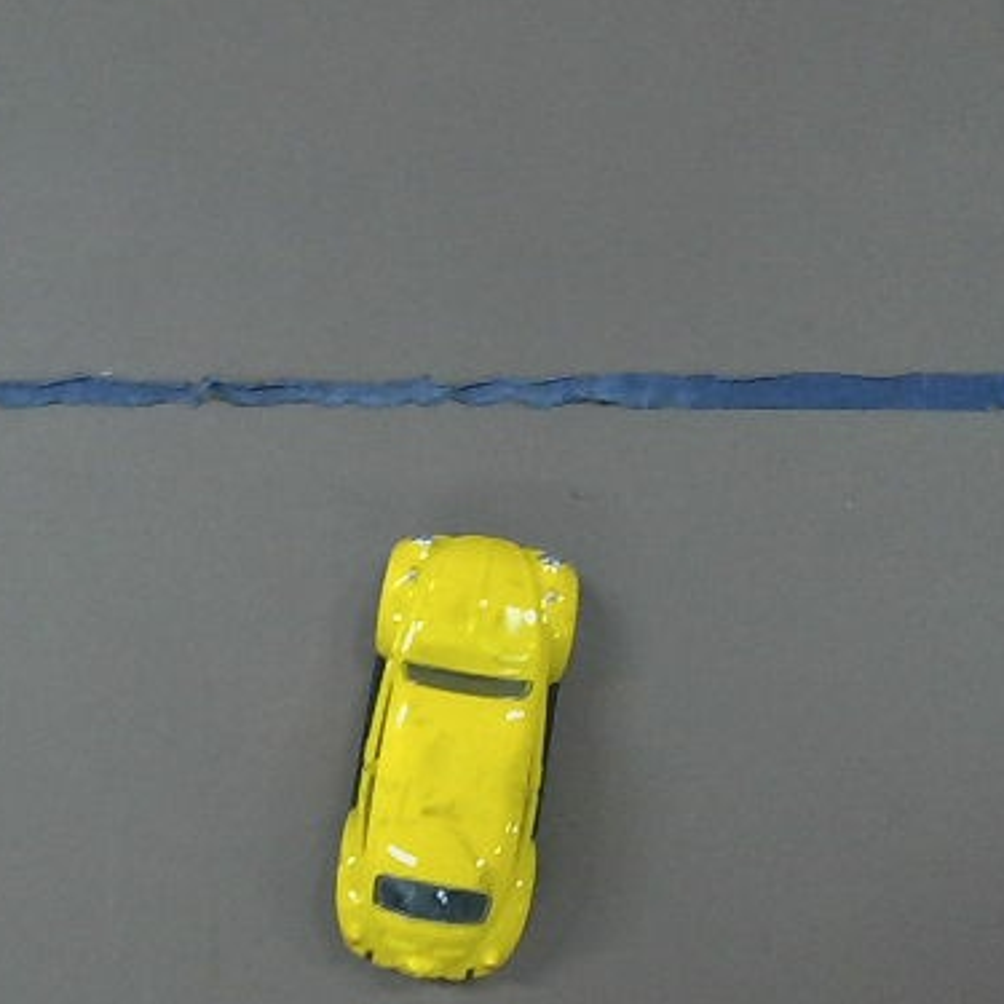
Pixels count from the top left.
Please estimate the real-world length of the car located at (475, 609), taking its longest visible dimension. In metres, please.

close to 0.106 metres

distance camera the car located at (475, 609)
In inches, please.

Its depth is about 11.6 inches.

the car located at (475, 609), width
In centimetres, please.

The car located at (475, 609): about 4.3 centimetres.

